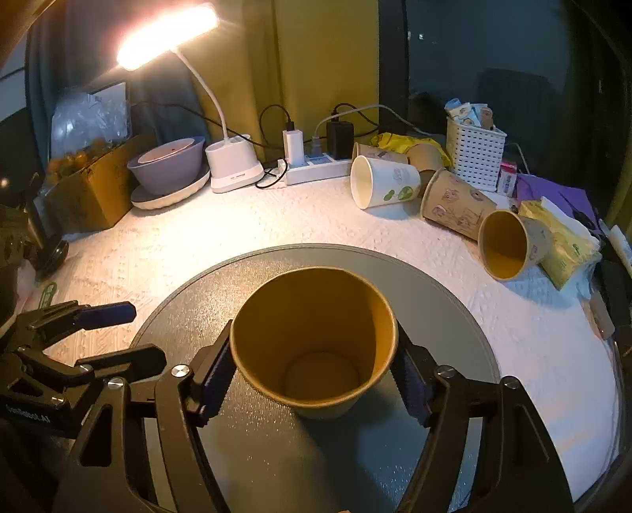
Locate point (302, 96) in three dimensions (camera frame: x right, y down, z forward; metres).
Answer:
(-0.018, -0.297, 0.374)

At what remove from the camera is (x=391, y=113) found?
0.414 meters

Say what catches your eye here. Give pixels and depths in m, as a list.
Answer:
- white basket (474,157): 0.329 m
- plain brown paper cup (313,339): 0.150 m
- round grey mat (454,315): 0.183 m

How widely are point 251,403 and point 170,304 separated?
0.451 feet

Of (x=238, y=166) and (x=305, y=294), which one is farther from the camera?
(x=238, y=166)

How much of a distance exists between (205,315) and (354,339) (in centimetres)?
14.2

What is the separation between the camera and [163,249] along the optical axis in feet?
0.948

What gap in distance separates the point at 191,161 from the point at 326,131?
0.255 m

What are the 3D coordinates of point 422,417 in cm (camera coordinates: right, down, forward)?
(3.7, 5.4, 6.3)

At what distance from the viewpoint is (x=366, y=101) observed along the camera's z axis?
38.3cm

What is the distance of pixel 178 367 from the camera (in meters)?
0.074

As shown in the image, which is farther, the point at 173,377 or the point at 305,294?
the point at 305,294

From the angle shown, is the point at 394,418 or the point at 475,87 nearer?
the point at 394,418

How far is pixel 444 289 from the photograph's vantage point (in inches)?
8.13

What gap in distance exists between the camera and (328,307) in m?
0.133

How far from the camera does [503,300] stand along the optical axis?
7.36 inches

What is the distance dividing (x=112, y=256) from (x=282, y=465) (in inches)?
14.37

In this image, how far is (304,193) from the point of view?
14.82 inches
